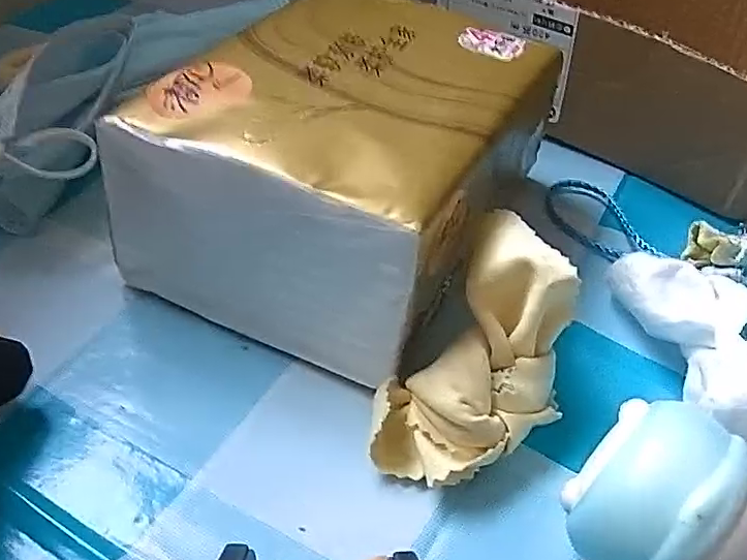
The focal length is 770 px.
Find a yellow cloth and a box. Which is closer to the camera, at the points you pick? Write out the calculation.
Yellow cloth: pixel (471, 405), depth ≈ 18.4 cm
Box: pixel (678, 79), depth ≈ 25.5 cm
Depths: 18.4 < 25.5
Closer: yellow cloth
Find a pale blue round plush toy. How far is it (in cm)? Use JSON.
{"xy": [672, 512], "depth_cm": 14.7}
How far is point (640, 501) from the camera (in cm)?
15.2
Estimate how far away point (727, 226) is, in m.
0.282
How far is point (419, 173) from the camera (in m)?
0.180
